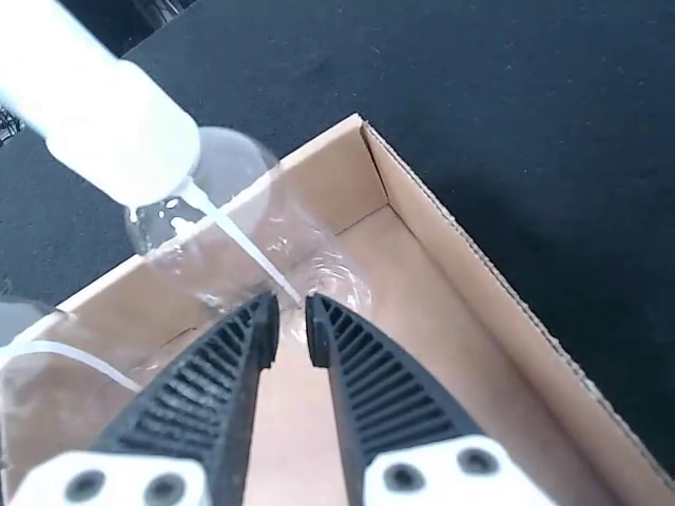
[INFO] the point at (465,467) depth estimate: 0.078 m
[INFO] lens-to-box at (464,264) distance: 0.142 m
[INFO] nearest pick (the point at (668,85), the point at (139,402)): the point at (139,402)
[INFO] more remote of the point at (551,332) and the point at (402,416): the point at (551,332)
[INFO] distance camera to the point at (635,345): 0.147 m
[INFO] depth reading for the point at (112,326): 0.177 m
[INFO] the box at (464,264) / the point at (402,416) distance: 0.064 m
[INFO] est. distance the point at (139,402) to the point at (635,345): 0.141 m
